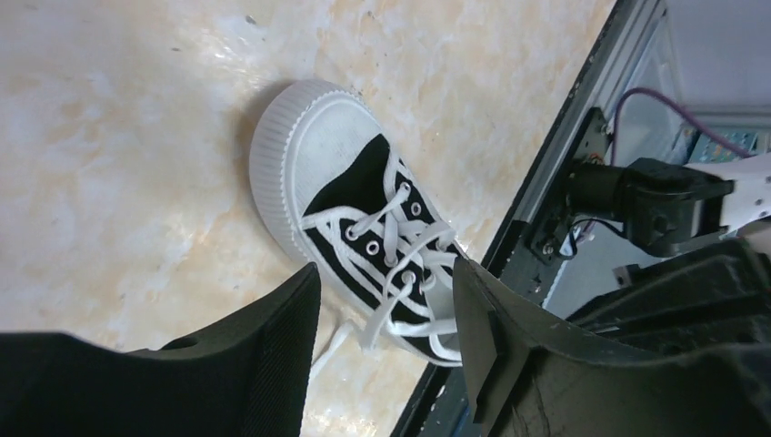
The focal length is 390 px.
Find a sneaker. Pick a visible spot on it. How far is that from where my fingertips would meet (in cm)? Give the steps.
Where the fingertips would meet: at (391, 269), depth ≈ 14.9 cm
Sneaker: at (352, 220), depth ≈ 23.7 cm
Ahead = object depth − fingertip depth = 23.7 − 14.9 = 8.8 cm
Right of the fingertips ≈ -2.4 cm
Down from the fingertips ≈ -1.8 cm
Distance = √(ahead² + right² + down²) = √(8.8² + (-2.4)² + (-1.8)²) = 9.3 cm
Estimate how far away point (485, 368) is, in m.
0.101
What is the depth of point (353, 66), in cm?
26.6
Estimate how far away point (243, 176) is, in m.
0.236
